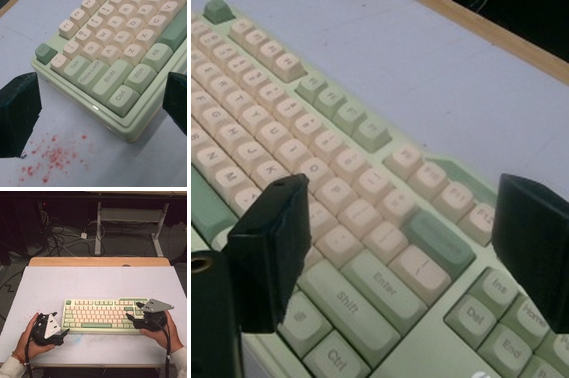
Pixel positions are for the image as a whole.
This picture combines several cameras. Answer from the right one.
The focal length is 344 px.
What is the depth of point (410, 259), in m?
0.166
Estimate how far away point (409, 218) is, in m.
0.182
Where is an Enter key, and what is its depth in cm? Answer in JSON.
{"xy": [388, 279], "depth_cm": 16.0}
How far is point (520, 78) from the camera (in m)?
0.355
